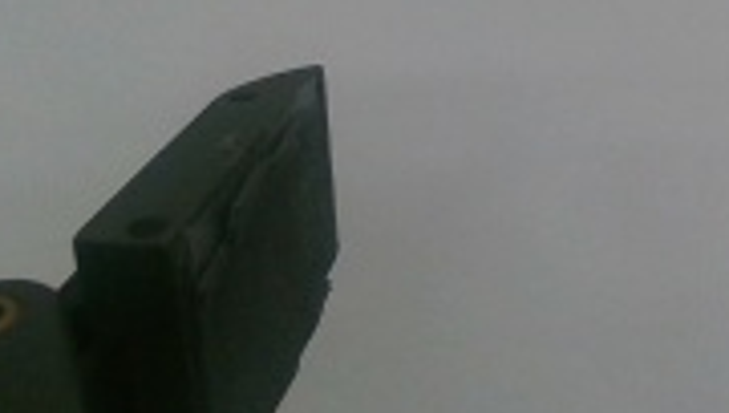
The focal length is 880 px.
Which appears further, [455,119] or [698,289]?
[455,119]

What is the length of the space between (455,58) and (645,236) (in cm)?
6.2

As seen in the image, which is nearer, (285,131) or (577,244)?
(285,131)

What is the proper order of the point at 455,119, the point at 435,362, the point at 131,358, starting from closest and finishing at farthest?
the point at 131,358
the point at 435,362
the point at 455,119

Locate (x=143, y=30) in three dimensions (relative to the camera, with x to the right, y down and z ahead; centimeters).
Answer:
(-4.9, -4.0, 21.0)

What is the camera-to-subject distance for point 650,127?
0.630 feet

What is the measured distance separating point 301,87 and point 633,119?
122 mm

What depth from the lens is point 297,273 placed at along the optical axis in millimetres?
90

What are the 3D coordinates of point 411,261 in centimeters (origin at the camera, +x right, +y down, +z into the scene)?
(1.0, 1.0, 17.5)

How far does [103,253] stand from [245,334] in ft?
0.046

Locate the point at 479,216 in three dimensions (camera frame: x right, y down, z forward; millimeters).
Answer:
(24, 2, 180)

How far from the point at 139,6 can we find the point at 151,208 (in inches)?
6.00

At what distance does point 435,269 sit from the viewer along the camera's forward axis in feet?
0.572

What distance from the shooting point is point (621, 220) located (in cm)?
17.9

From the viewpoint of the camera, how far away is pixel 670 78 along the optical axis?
0.200m

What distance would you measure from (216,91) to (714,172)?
0.363ft

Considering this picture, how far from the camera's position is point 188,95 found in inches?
7.84

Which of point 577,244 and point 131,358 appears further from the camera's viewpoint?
point 577,244

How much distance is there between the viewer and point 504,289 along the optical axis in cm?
17.1

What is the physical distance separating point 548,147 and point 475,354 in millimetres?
51

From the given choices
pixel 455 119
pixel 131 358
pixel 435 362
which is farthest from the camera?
pixel 455 119

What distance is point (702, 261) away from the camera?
173 millimetres

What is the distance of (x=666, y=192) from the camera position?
0.182 meters
